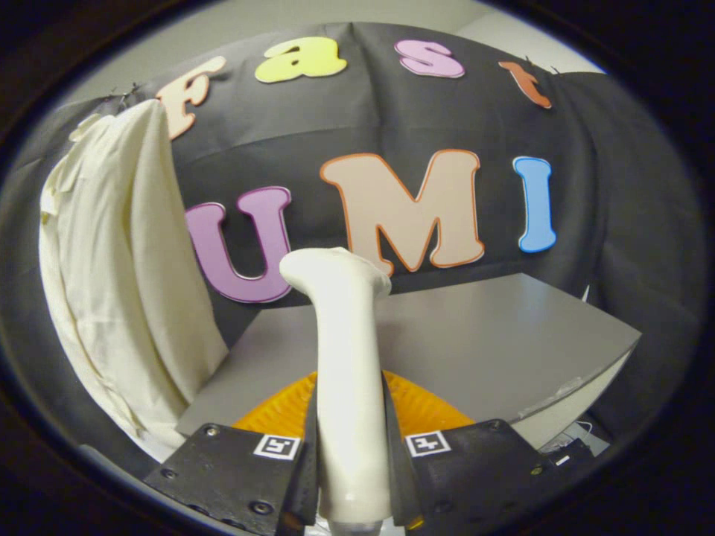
shallower of the spot at (281,253) and the grey table located at (485,342): grey table located at (485,342)
shallower of the spot at (192,214) and the spot at (178,296): spot at (178,296)
shallower of the spot at (255,260) and the spot at (260,153): spot at (260,153)
shallower of the spot at (269,213) and the spot at (199,327): spot at (199,327)
